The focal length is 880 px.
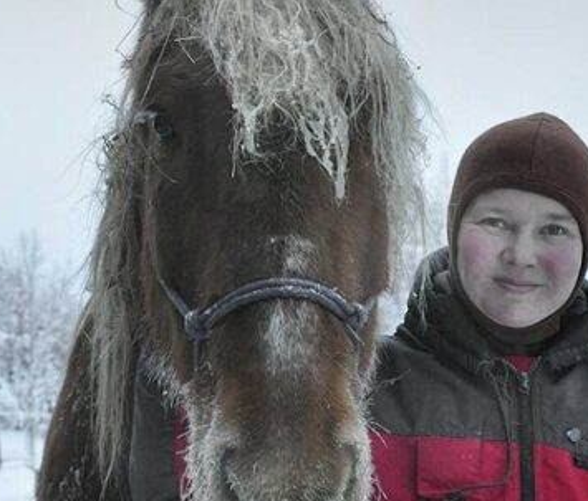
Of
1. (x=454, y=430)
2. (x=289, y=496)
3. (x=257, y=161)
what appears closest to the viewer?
(x=289, y=496)

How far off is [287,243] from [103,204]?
905 mm

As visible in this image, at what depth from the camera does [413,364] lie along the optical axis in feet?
7.95

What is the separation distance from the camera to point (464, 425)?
2.23 metres

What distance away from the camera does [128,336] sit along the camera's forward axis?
2.47m

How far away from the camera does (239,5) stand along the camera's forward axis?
209 cm

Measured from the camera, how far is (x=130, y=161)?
227 cm

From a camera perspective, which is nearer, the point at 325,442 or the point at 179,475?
the point at 325,442

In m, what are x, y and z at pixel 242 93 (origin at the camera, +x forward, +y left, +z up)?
(1.91, 0.11, 0.34)

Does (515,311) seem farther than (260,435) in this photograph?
Yes

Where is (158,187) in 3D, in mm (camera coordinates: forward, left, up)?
(2105, 324, 150)

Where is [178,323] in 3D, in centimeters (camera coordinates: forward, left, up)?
(205, 27, -17)

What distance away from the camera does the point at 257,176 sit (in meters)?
1.88

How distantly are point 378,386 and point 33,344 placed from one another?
5111 cm

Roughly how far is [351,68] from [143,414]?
101cm

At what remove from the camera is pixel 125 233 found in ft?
7.97

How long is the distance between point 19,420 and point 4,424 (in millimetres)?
3192

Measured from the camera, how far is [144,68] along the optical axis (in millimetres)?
2307

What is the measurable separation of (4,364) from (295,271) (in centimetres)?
4938

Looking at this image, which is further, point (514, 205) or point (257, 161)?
point (514, 205)

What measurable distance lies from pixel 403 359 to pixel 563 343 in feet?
1.42

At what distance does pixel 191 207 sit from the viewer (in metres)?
1.99

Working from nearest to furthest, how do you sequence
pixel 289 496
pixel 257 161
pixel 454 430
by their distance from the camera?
pixel 289 496
pixel 257 161
pixel 454 430
